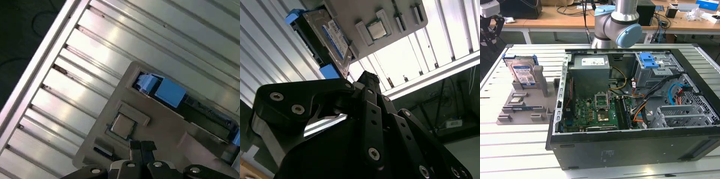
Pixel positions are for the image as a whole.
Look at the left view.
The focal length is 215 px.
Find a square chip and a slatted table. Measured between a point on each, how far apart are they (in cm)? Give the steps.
Square chip: at (123, 125), depth: about 35.4 cm
Slatted table: at (188, 6), depth: about 37.9 cm
Gap in the image plane: about 23.5 cm
Depth gap = 37.9 - 35.4 = 2.5 cm
Straight-line distance = sqrt(gap in the image plane^2 + depth gap^2) = sqrt(23.5^2 + 2.5^2) = 23.6 cm
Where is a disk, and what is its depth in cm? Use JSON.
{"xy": [168, 92], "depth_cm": 21.4}
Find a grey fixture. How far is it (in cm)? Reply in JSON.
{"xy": [166, 125], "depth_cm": 36.4}
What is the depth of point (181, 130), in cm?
36.5
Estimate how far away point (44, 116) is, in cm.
36.9
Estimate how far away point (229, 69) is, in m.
0.378
